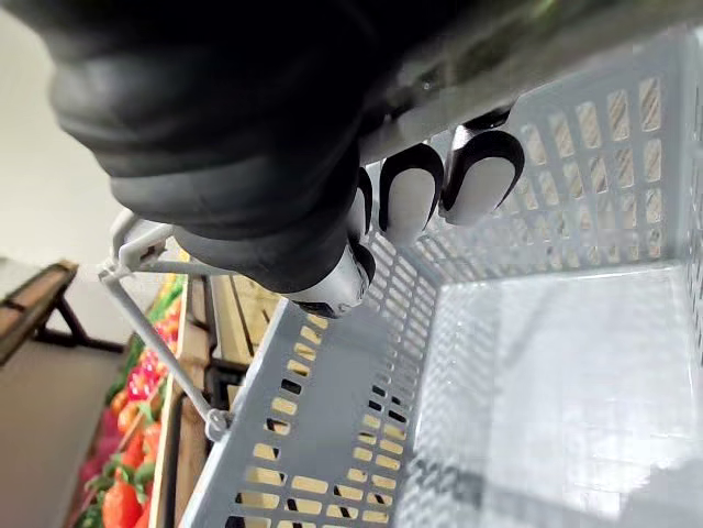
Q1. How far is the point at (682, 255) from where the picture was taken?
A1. 0.244 meters.

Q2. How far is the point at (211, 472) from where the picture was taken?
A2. 0.189 meters.

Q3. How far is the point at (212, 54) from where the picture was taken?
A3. 0.041 meters.

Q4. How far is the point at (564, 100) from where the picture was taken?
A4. 0.198 meters.

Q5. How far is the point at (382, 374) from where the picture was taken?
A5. 0.305 meters.

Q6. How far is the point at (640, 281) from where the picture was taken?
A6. 0.259 meters.

